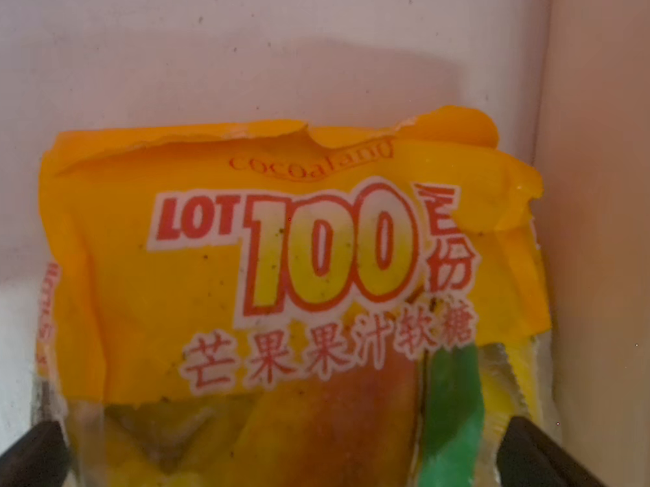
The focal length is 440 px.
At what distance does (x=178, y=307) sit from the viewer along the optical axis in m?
0.09

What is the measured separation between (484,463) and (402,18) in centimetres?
11.7

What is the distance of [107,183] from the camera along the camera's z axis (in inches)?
3.32

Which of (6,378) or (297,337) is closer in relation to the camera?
(297,337)

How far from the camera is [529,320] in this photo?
0.398ft

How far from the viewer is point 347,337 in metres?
0.10

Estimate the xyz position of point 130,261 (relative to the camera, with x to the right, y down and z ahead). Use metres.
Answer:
(-0.040, 0.003, 0.085)

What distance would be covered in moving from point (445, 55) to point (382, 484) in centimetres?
11.9

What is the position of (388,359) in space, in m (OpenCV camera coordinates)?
(0.013, 0.024, 0.102)

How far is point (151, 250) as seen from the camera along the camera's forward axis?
0.09 meters

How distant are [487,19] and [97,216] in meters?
0.14

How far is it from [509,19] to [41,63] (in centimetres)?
14.8

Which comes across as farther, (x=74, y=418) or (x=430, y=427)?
(x=430, y=427)

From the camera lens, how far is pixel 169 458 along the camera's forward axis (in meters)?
0.09

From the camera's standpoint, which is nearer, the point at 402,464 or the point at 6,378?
the point at 402,464

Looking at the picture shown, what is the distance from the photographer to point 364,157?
105mm

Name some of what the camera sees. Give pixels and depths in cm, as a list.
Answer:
- yellow snack packet [295, 291]: 9.4 cm

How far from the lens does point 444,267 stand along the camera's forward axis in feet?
0.36
